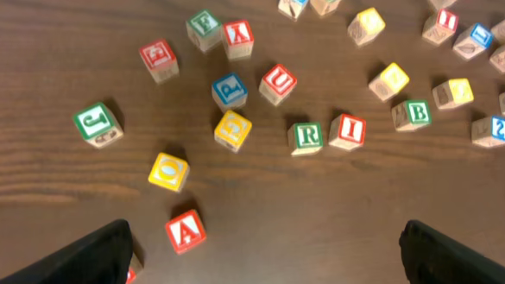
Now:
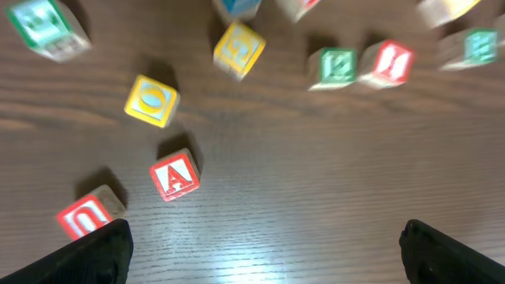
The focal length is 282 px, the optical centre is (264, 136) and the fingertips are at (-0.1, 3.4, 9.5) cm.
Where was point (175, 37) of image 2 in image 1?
[185, 125]
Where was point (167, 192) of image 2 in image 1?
[179, 244]
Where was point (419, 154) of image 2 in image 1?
[393, 204]
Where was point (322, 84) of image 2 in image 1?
[299, 151]
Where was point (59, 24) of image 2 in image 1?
[106, 122]
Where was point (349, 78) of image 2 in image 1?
[318, 144]
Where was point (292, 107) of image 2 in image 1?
[278, 171]
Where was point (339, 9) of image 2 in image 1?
[306, 96]
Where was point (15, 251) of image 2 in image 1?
out of view
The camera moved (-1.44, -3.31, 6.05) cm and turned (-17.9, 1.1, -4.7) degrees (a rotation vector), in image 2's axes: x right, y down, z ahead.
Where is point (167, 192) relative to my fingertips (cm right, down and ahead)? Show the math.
In image 1: (179, 244)
Lens distortion: small
Corrected for the turn = (179, 244) rotated by (17.9, -1.1, 4.7) degrees = (174, 145)
Disparity in y = 145 - 192 = -47 px
Pixels from centre = 145 - 136 = 9 px
Depth = (focal length · move down - pixels from centre · move ahead) / disparity = (282 · (-3.31) - 9 · 6.05) / (-47) = (-933.42 - 54.45) / (-47) = -987.87 / (-47) = 21.0 cm
Right of the camera = (x - centre x) · depth / focal length = (167 - 264) · 21.0 / 282 = -7.2 cm
Down from the camera = (y - centre y) · depth / focal length = (192 - 136) · 21.0 / 282 = 4.2 cm
Offset = (right, down, depth) - fingertips = (-7.2, 4.2, 21.0) - (-0.1, 3.4, 9.5) = (-7.1, 0.8, 11.5) cm
Would the fingertips close on that exact spot? no
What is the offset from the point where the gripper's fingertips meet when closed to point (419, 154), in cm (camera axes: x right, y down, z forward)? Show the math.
In image 1: (393, 204)
Lens distortion: small
Corrected for the turn = (393, 204) rotated by (17.9, -1.1, 4.7) degrees = (380, 124)
Disparity in x = 380 - 419 = -39 px
Pixels from centre = 380 - 264 = 116 px
Depth = (focal length · move right - pixels from centre · move ahead) / disparity = (282 · (-1.44) - 116 · 6.05) / (-39) = (-406.08 - 701.8) / (-39) = -1107.88 / (-39) = 28.4 cm
Right of the camera = (x - centre x) · depth / focal length = (419 - 264) · 28.4 / 282 = 15.6 cm
Down from the camera = (y - centre y) · depth / focal length = (154 - 136) · 28.4 / 282 = 1.8 cm
Offset = (right, down, depth) - fingertips = (15.6, 1.8, 28.4) - (-0.1, 3.4, 9.5) = (15.7, -1.6, 18.9) cm
Would the fingertips close on that exact spot? no
